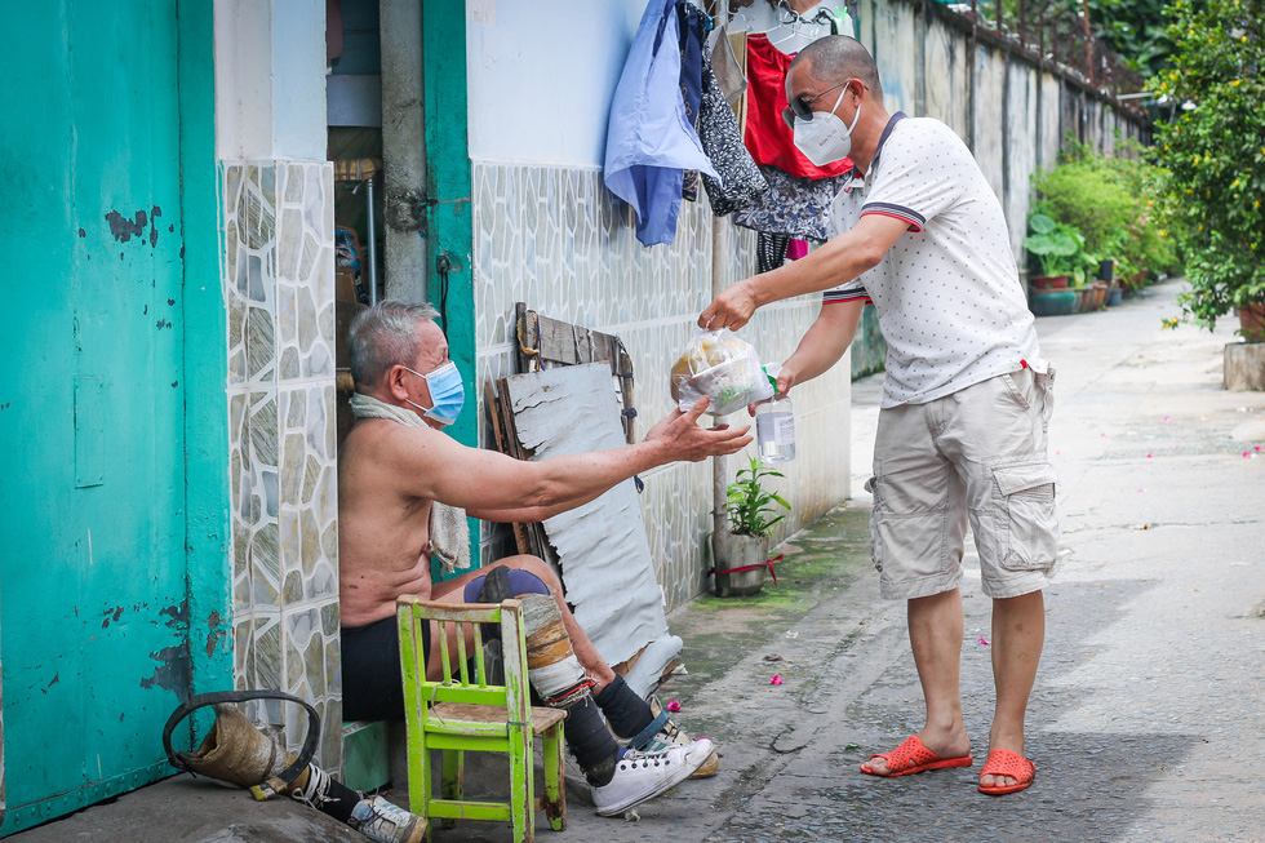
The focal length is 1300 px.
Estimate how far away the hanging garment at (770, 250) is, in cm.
670.7
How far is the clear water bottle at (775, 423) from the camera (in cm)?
434.8
